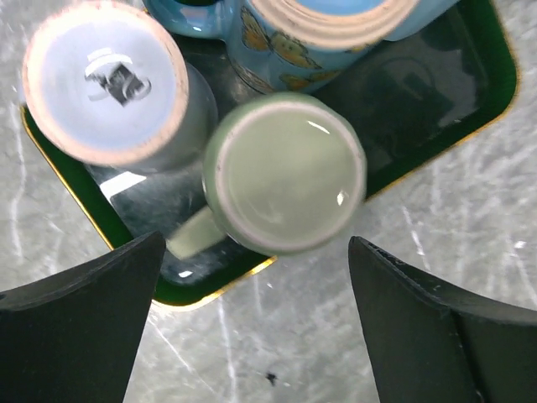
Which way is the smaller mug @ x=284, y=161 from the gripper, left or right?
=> Right.
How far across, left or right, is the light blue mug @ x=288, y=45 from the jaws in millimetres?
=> Right: 14 mm.
